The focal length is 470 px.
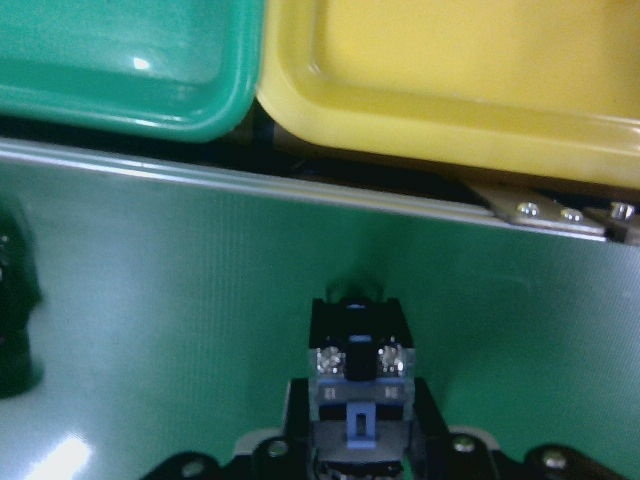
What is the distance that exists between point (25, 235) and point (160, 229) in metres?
0.056

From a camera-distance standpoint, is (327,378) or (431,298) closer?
(327,378)

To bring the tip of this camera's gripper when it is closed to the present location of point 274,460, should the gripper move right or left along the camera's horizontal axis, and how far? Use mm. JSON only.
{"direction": "left", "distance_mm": 23}

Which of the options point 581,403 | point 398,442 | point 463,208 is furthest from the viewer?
point 581,403

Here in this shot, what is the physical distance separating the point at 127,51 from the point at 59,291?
0.343 feet

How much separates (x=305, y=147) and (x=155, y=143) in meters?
0.064

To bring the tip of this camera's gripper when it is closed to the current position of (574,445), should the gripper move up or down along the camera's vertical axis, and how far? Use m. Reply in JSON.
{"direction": "down", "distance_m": 0.027}

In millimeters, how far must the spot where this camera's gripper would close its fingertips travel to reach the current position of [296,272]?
53

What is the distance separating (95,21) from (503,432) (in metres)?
0.243

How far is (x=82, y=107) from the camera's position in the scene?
0.599ft

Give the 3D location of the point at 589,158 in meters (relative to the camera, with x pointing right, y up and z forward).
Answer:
(0.103, 0.032, 0.179)

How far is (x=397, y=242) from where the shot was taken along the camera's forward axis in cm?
17.2

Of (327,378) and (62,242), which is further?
(62,242)

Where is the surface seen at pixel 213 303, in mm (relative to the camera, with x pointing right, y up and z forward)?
(-42, -25, 181)

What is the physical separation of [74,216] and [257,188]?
7.9 centimetres

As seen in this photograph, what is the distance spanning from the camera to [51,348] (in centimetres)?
19.4

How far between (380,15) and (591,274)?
13.2 cm

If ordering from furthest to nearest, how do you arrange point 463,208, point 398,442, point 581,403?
point 581,403, point 463,208, point 398,442

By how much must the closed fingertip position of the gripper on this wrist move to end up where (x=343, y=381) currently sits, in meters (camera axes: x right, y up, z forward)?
(-0.005, 0.014, -0.017)

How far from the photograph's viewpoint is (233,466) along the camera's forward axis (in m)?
0.112

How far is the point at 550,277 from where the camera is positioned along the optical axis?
0.572 feet

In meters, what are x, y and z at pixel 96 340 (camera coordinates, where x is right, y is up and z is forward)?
(-0.092, -0.041, 0.191)

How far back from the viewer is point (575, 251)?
171mm

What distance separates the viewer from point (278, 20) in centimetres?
17.1

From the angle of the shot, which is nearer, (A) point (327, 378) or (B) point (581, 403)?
(A) point (327, 378)

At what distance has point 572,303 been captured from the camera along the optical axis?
0.178 m

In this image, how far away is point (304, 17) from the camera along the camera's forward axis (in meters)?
0.185
